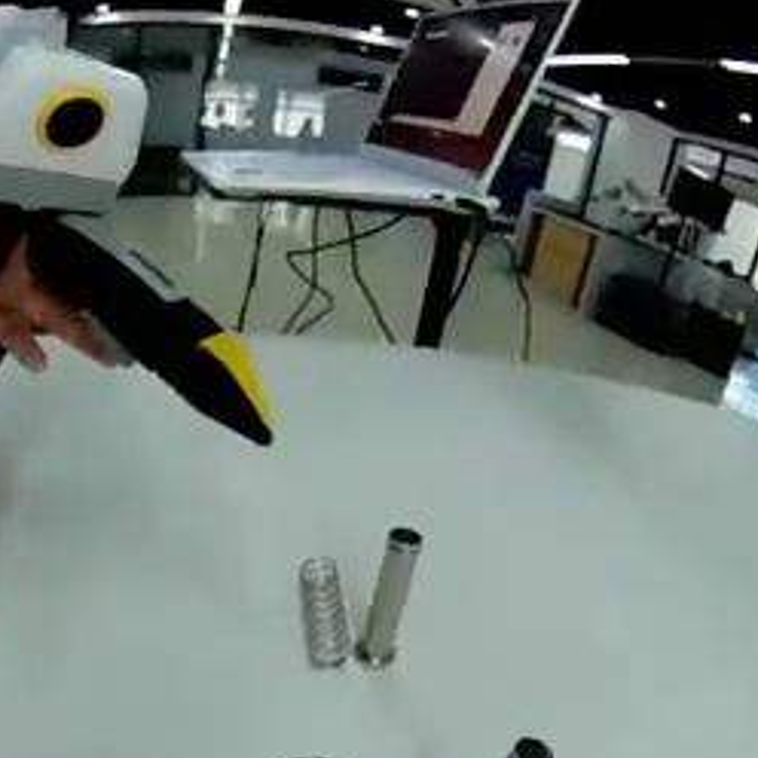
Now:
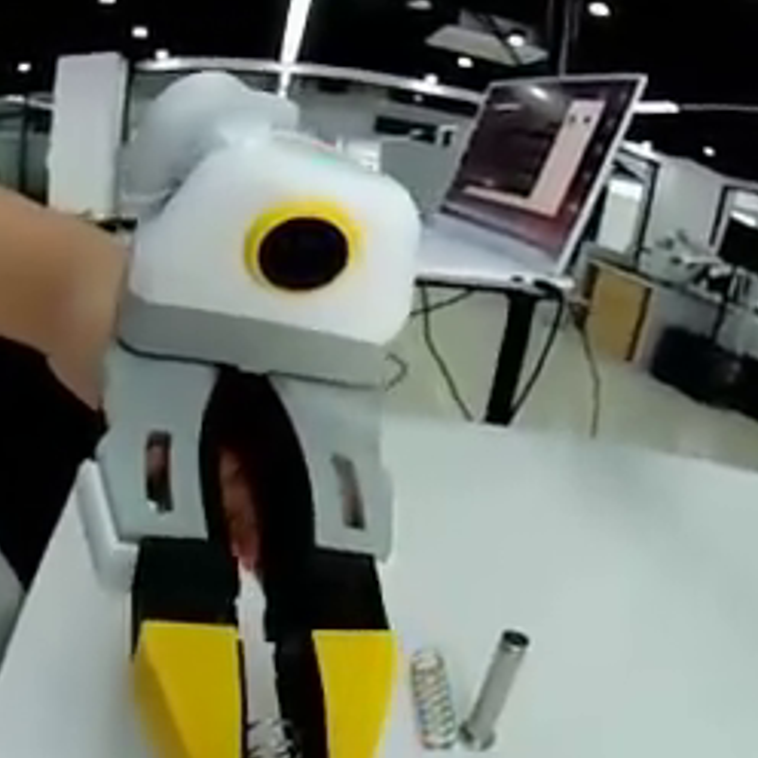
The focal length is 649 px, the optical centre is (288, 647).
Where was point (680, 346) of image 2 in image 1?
[626, 294]
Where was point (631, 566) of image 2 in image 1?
[554, 483]
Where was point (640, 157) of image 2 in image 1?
[589, 109]
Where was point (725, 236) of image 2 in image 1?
[675, 187]
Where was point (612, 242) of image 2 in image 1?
[559, 191]
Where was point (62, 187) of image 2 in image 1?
out of view
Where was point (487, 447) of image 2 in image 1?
[404, 365]
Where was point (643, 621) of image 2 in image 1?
[565, 537]
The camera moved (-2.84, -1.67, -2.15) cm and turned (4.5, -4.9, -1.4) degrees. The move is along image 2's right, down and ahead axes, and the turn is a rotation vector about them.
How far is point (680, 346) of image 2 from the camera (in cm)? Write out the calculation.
Same point in image 1: (626, 294)
Lens distortion: too large to triangulate
Estimated depth ≈ 374.1 cm
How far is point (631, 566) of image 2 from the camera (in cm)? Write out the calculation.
Same point in image 1: (554, 483)
Lens distortion: too large to triangulate
Estimated depth ≈ 40.7 cm
